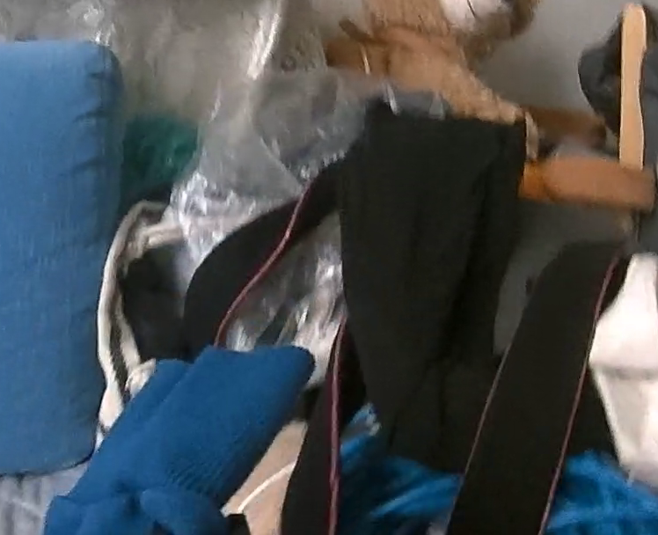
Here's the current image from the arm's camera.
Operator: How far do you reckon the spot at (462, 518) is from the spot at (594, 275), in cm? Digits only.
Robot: 19.4
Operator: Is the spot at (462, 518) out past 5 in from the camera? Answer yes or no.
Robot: yes
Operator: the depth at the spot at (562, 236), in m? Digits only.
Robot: 0.494
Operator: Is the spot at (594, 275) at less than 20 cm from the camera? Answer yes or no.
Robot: no
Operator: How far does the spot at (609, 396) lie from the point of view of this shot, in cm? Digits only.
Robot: 33.6
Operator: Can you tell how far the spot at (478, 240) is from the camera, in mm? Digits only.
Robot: 433
